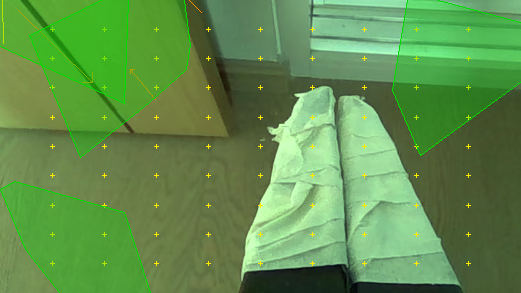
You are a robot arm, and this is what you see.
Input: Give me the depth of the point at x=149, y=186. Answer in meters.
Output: 0.764
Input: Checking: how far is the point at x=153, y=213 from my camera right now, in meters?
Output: 0.747
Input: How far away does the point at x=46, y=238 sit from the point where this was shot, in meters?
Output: 0.748
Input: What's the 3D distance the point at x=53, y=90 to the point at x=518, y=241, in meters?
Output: 0.688
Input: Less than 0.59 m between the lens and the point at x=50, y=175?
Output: no
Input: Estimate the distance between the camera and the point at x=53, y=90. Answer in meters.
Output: 0.652
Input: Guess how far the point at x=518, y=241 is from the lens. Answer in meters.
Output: 0.687
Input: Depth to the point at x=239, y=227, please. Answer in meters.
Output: 0.729
